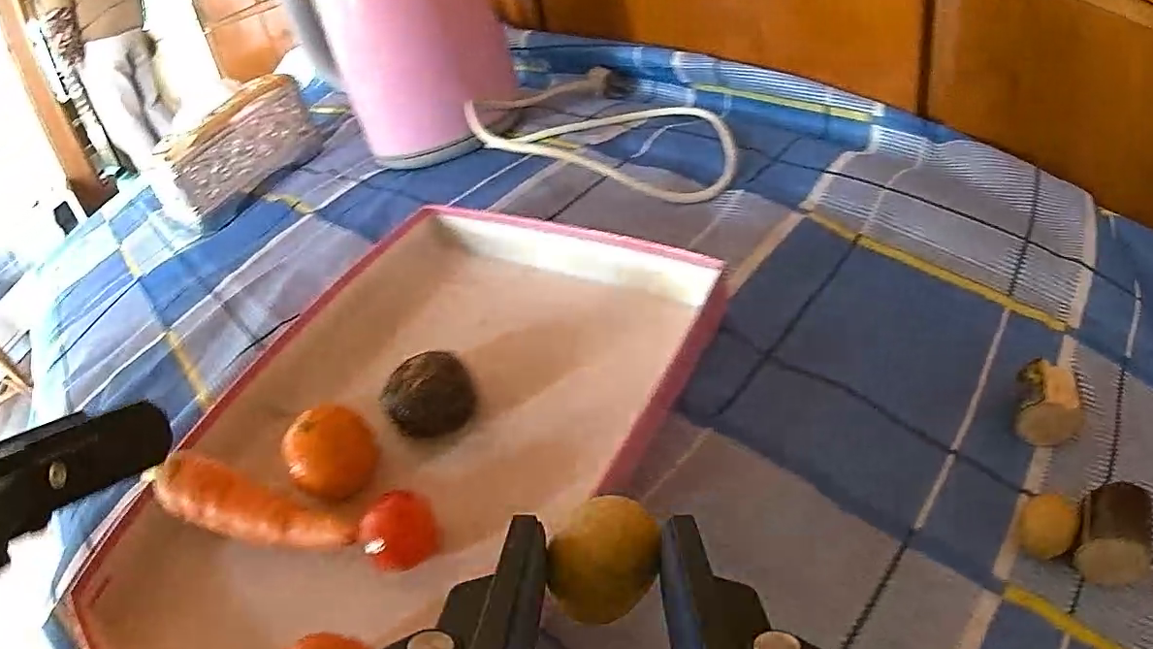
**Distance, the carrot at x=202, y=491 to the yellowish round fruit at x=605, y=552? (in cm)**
18.9 centimeters

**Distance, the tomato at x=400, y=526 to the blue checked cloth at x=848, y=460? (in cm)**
17.3 centimeters

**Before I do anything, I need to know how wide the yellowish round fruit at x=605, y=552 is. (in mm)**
26 millimeters

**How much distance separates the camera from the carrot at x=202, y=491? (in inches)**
8.0 inches

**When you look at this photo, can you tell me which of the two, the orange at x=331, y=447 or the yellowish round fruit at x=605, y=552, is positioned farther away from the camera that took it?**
The orange

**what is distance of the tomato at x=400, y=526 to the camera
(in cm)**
20.0 centimeters

